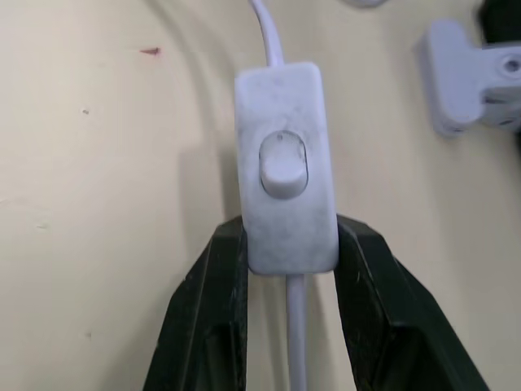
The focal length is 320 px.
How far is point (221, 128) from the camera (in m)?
0.124
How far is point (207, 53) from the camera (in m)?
0.130
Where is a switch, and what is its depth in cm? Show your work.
Location: (284, 167)
Edges: (279, 131), (285, 198)
Size in the image = √((285 − 279)² + (198 − 131)²) = 67 px
True size ≈ 1.7 cm
Distance = focal length × true size / size in the image = 320 × 1.7 / 67 = 8.1 cm
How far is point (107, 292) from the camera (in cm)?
9.5
